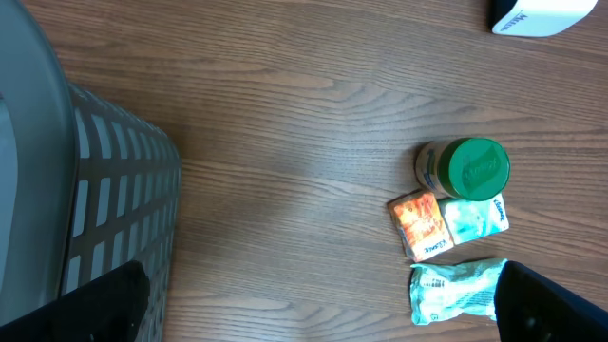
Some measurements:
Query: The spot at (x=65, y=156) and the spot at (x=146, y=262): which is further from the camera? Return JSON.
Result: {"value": "spot at (x=146, y=262)"}
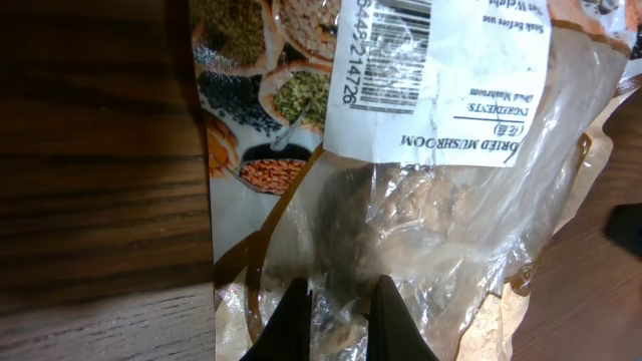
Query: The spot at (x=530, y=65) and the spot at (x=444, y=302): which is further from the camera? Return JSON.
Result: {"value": "spot at (x=444, y=302)"}
